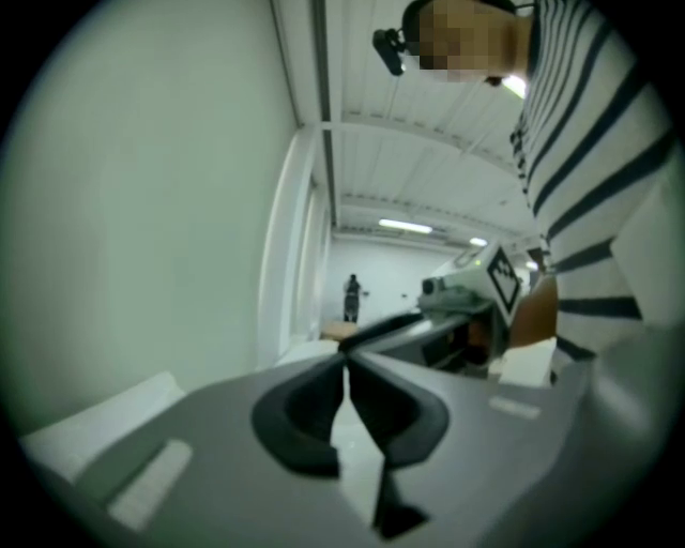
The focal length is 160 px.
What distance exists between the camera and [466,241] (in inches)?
140.89

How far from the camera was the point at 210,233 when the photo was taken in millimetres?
500

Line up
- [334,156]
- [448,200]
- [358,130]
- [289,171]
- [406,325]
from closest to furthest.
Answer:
[406,325]
[289,171]
[358,130]
[334,156]
[448,200]

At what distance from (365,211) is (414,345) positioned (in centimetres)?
303.1

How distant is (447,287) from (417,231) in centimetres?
390.6

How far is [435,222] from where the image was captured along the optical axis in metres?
2.898

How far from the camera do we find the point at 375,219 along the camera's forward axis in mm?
3273

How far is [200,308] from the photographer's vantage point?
47.7 cm

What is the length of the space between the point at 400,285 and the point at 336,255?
5.531ft

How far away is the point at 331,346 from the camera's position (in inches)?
53.43

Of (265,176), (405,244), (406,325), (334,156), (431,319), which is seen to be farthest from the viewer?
(405,244)

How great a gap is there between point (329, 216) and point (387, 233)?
4.926 feet

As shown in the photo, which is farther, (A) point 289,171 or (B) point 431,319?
(A) point 289,171

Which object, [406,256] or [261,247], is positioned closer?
[261,247]

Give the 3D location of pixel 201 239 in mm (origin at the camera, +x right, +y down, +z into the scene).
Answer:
(-502, -127, 461)

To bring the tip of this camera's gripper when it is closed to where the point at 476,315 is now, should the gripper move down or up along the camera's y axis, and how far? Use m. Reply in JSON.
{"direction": "up", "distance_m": 0.020}

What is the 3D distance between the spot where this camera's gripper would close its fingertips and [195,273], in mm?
622

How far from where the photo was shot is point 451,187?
2.049 metres

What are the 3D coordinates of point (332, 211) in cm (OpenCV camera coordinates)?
(-20.3, -124.1, 302.4)

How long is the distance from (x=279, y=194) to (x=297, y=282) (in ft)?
3.546

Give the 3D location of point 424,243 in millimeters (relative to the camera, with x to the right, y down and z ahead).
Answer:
(1955, -753, 3595)

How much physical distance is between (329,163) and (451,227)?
2.898 m

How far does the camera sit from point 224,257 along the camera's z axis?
602 millimetres

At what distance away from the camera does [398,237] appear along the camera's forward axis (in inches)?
143.19

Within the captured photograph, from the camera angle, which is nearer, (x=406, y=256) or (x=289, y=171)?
(x=289, y=171)

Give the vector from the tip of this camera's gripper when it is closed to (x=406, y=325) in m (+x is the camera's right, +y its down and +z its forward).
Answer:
(0.059, 0.001, 0.051)

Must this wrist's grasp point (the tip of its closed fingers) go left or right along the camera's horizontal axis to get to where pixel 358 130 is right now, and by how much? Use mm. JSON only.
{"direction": "right", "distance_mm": 141}
